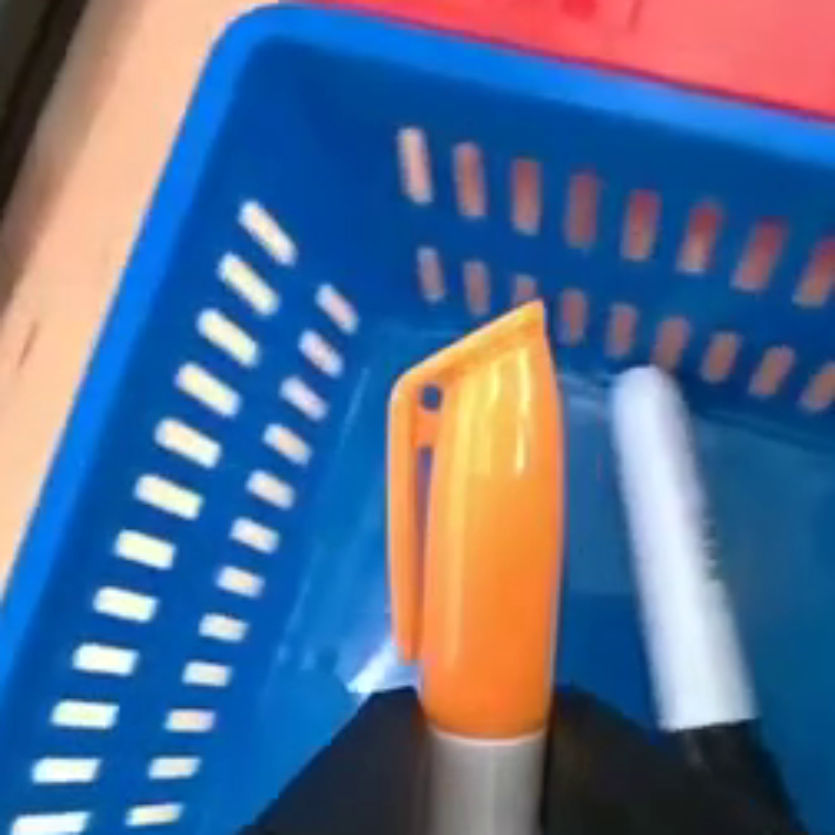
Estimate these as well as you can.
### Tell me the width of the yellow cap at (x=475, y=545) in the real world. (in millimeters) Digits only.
17

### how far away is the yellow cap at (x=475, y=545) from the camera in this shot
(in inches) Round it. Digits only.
4

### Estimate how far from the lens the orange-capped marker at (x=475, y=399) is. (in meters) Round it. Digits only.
0.10

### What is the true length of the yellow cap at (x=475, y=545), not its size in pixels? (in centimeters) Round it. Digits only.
4

